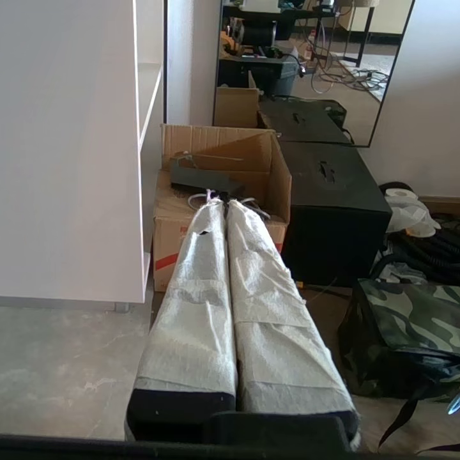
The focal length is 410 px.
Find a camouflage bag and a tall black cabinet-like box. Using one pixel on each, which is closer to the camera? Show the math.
Camouflage bag: pixel (437, 345), depth: about 75.8 cm
Tall black cabinet-like box: pixel (341, 211), depth: about 97.2 cm
Comparison: 75.8 < 97.2
Closer: camouflage bag
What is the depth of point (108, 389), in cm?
84.4
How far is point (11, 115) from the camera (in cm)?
64.7
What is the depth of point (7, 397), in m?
0.818
